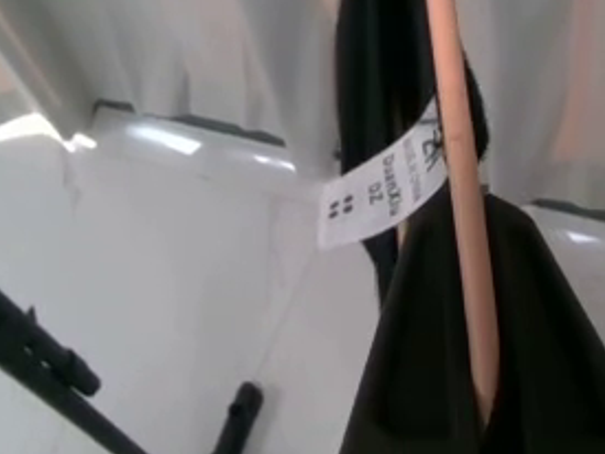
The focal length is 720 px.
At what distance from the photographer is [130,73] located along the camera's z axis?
154.1 centimetres

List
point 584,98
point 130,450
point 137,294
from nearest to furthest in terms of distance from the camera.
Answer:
1. point 130,450
2. point 584,98
3. point 137,294

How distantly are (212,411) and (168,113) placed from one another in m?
0.661

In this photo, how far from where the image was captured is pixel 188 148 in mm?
1555

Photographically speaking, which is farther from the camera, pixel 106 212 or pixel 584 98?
pixel 106 212

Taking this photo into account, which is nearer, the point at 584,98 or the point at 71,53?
the point at 584,98

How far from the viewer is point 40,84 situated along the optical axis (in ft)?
5.018

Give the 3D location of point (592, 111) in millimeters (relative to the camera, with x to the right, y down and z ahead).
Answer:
(475, -190, 1113)

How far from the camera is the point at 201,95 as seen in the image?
59.45 inches

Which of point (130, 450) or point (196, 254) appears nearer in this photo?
point (130, 450)

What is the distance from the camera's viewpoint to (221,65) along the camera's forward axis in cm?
141.0

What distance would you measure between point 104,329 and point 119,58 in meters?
0.554

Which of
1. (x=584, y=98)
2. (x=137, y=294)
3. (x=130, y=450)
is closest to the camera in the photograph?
(x=130, y=450)

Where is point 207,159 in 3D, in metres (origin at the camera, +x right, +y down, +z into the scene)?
(-0.188, -0.140, 1.533)

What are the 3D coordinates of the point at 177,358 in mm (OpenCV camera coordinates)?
(-210, 227, 1281)

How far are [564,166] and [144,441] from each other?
2.800 feet

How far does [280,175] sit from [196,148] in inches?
7.86

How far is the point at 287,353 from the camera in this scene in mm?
1244

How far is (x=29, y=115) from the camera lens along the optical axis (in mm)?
1657

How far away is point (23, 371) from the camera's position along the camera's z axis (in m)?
0.663

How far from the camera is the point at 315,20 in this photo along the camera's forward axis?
1.207m

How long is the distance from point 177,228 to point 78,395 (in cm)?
72.8

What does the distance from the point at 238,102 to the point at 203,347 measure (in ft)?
1.640
